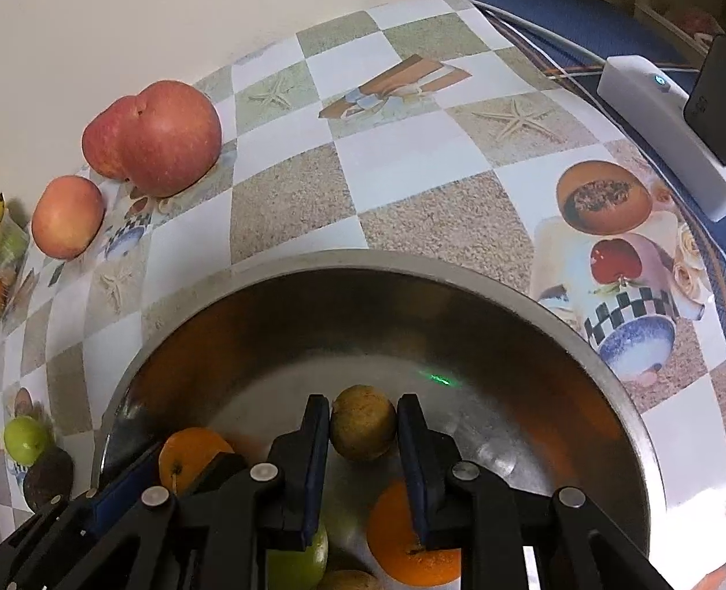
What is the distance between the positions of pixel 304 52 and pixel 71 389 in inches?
12.05

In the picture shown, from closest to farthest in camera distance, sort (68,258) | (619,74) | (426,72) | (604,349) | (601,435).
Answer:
(601,435)
(604,349)
(619,74)
(426,72)
(68,258)

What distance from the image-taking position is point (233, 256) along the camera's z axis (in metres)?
0.16

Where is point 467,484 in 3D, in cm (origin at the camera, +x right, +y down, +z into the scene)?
(2.4, 4.3, 7.0)

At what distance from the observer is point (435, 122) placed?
169 millimetres

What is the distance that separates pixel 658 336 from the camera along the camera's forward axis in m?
0.11

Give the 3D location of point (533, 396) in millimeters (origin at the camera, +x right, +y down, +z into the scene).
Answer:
(56, 33, 104)

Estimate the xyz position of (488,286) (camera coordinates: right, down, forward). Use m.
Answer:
(0.038, -0.003, 0.104)

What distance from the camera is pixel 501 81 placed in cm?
18.3

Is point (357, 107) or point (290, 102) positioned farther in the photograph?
point (290, 102)

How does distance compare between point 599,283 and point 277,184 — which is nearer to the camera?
point 599,283

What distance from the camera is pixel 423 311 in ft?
0.38

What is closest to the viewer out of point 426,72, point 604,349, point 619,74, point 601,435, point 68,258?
point 601,435

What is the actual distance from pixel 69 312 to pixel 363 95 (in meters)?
0.26

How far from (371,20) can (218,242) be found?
0.22 metres

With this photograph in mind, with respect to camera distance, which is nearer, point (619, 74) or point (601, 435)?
point (601, 435)

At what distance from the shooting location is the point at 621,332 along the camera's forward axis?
4.43 inches

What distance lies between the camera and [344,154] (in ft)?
0.57

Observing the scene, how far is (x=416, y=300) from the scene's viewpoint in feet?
0.38

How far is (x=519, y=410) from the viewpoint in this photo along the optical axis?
0.11 metres

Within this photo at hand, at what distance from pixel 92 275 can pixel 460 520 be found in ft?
0.88

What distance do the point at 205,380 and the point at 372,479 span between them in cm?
8.1

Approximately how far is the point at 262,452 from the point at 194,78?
336 millimetres
